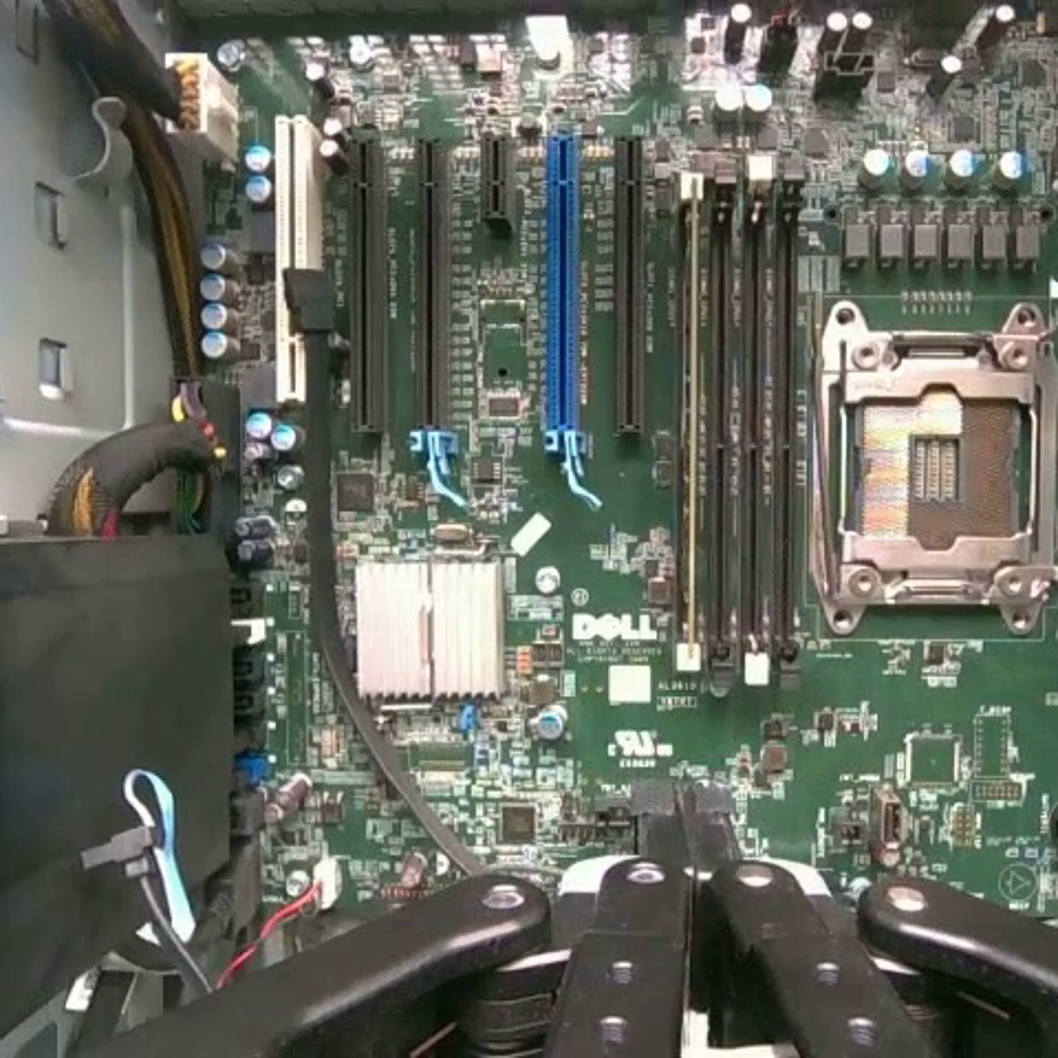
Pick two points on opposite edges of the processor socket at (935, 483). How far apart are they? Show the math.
True size: about 8.4 cm
Edges: (935, 333), (935, 605)
Apparent size = 605 - 333 = 272 px
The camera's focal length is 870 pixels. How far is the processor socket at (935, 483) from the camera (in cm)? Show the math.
Depth = focal length * true size / apparent size = 870 * 8.4 / 272 = 26.9 cm
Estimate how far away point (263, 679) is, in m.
0.28
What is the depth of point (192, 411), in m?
0.24
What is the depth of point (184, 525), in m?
0.25
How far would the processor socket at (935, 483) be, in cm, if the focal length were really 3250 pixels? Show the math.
Depth = focal length * true size / apparent size = 3250 * 8.4 / 272 = 100.4 cm
